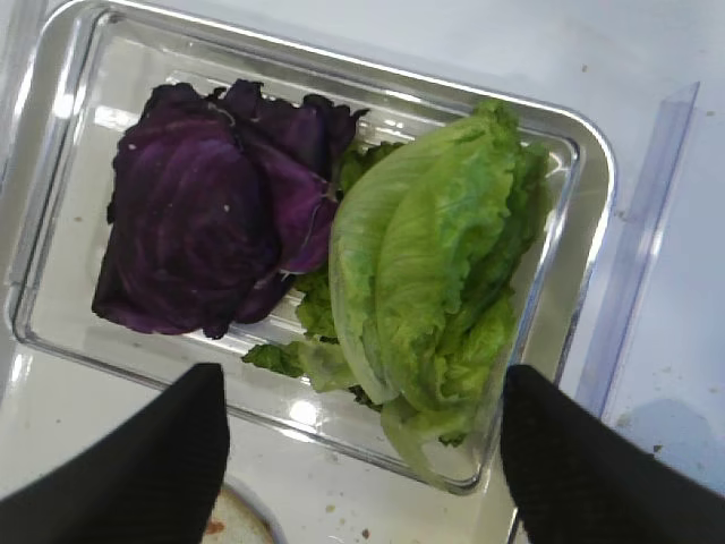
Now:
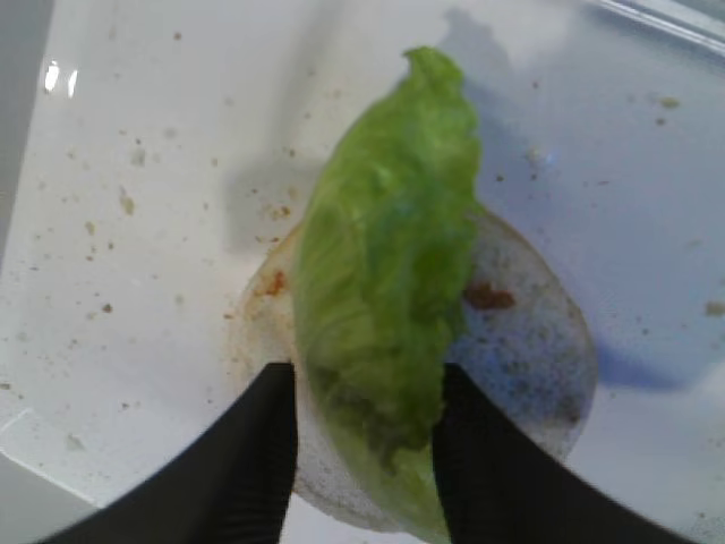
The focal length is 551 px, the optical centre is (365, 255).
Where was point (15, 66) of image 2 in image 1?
out of view
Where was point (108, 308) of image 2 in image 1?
out of view
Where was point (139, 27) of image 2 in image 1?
[41, 419]
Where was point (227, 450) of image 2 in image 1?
on the gripper
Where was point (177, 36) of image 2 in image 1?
[58, 420]
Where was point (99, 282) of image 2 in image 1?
out of view
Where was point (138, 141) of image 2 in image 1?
[42, 473]
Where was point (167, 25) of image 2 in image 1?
[53, 416]
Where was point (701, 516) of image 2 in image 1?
out of view
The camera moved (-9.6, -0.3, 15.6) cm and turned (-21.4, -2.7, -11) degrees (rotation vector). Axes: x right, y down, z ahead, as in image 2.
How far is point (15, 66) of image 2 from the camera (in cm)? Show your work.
Match in image 1: out of view, so can't triangulate
Estimated depth ≈ 13.7 cm
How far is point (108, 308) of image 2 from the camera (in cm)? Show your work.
Match in image 1: out of view, so can't triangulate
Estimated depth ≈ 16.0 cm
